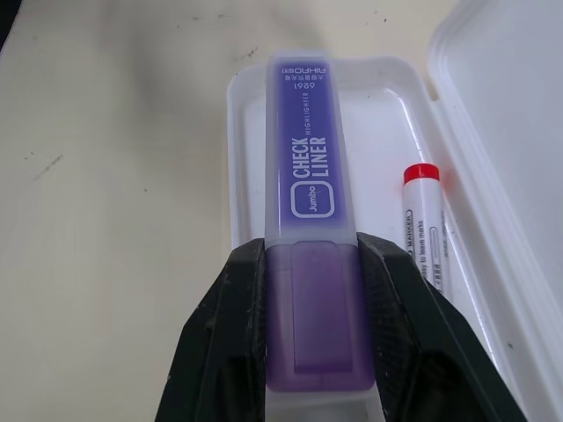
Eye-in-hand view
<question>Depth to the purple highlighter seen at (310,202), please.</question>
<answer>98 mm from the camera.</answer>
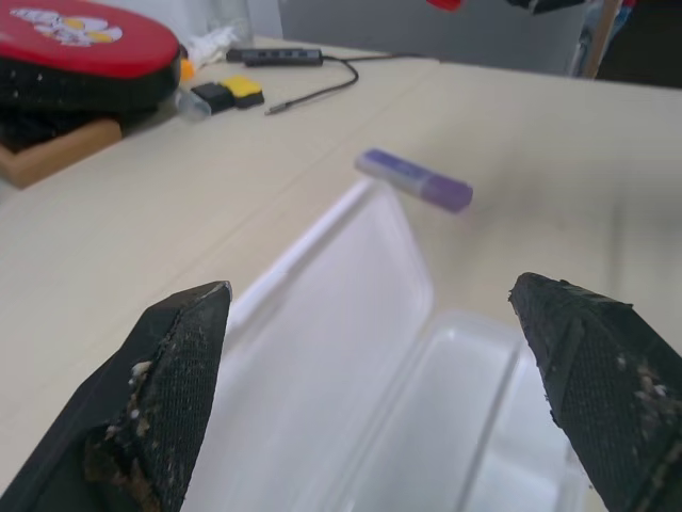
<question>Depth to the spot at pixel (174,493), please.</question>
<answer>67 mm from the camera.</answer>
